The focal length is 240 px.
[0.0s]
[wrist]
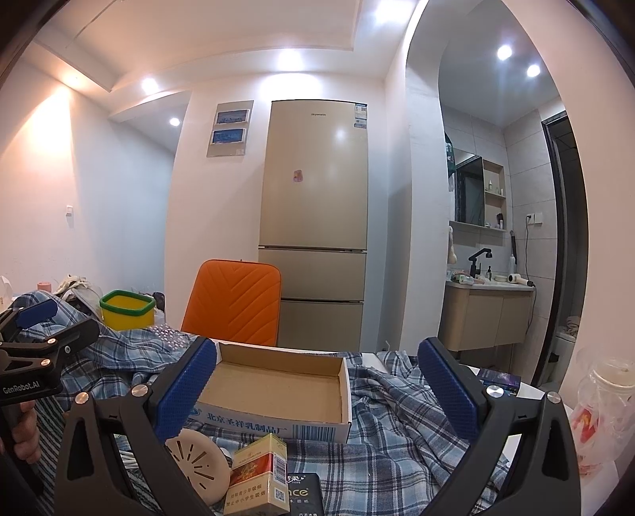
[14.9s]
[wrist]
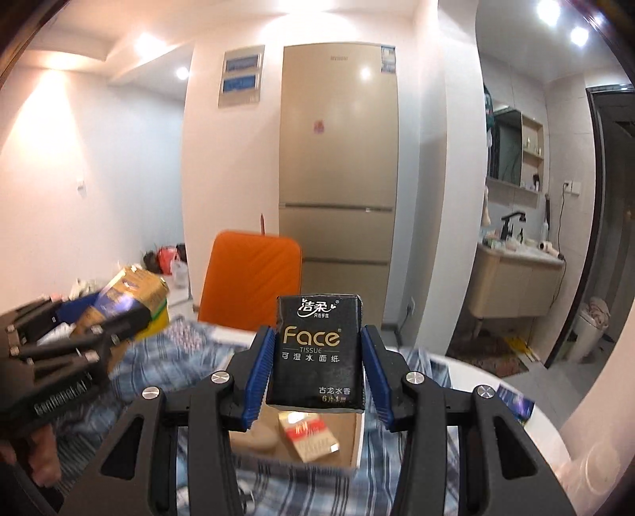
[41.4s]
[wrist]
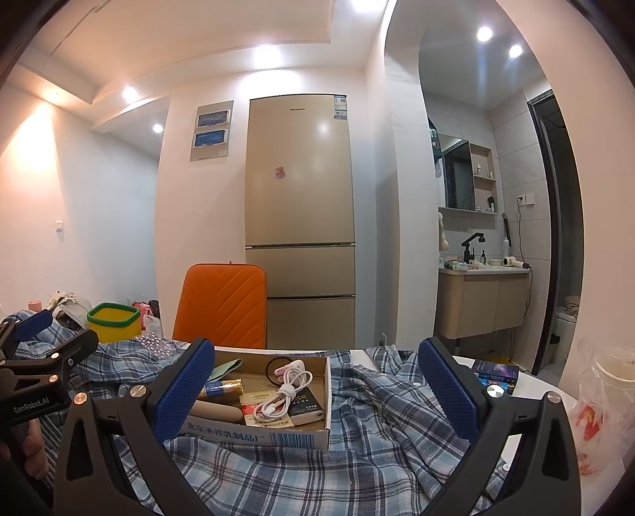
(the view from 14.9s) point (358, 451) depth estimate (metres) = 0.236
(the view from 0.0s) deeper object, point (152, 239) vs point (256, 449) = point (152, 239)
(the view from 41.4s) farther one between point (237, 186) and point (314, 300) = point (237, 186)
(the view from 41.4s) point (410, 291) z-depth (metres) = 1.222
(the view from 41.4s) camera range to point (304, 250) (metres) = 1.118
